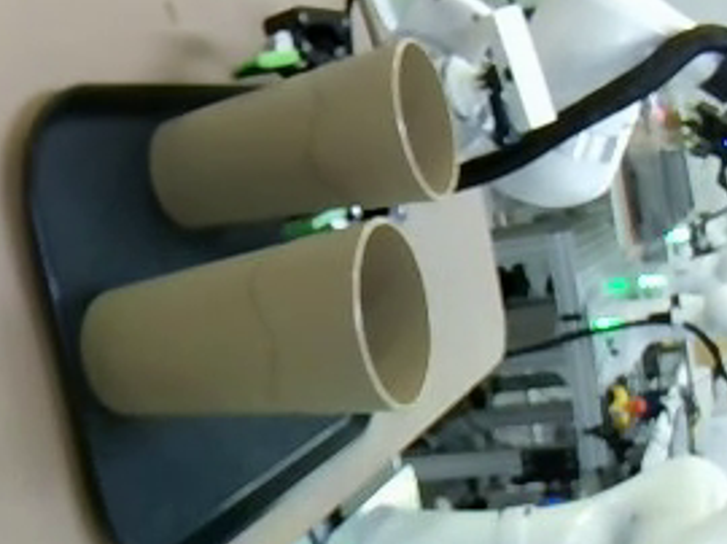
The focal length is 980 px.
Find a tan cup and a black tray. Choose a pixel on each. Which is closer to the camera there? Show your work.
Tan cup: pixel (354, 133), depth ≈ 47.8 cm
Black tray: pixel (173, 483), depth ≈ 53.9 cm
Compare the depths: 47.8 < 53.9
Closer to the camera: tan cup
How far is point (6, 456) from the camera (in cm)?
43.5
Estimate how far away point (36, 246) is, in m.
0.450
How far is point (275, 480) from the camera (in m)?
0.632
